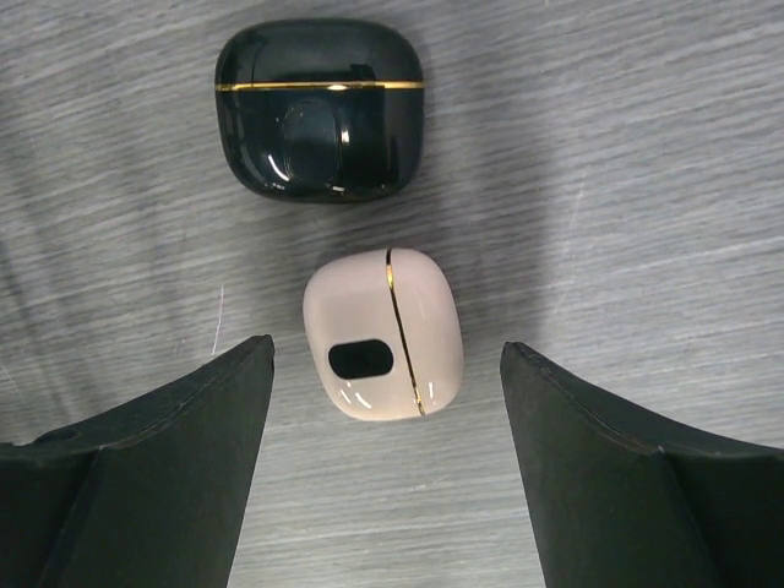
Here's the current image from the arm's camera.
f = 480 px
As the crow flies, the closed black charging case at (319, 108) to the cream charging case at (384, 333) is 6.2 centimetres.
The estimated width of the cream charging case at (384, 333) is 4.4 centimetres.
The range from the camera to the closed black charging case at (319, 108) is 11.3 centimetres.
